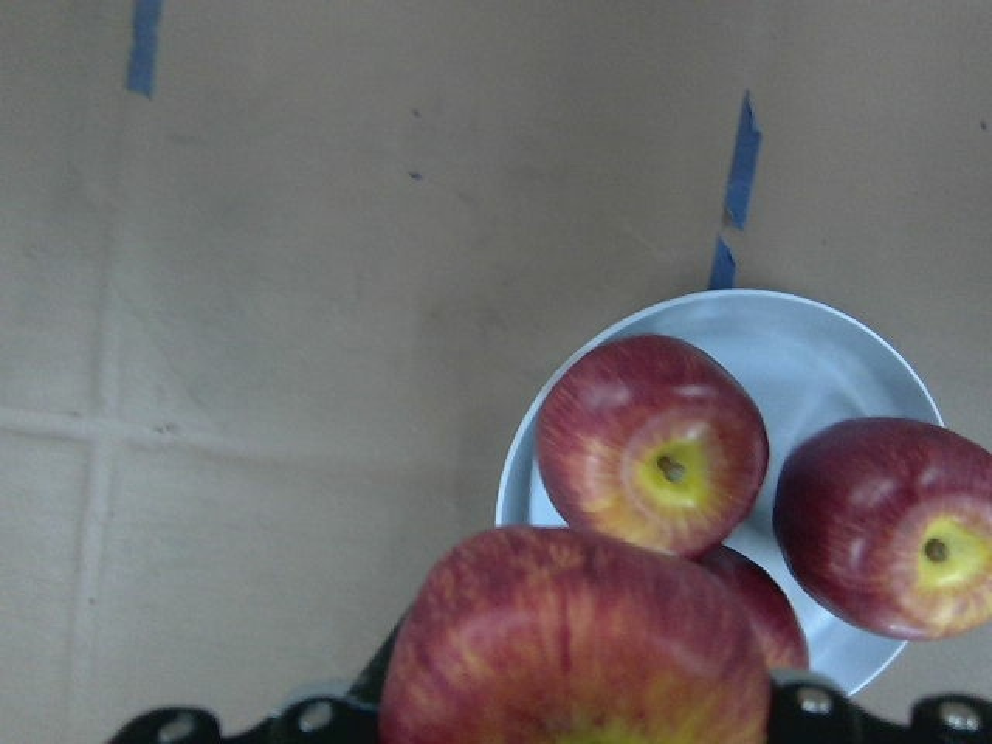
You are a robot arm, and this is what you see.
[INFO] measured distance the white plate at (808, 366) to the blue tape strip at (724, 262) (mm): 54
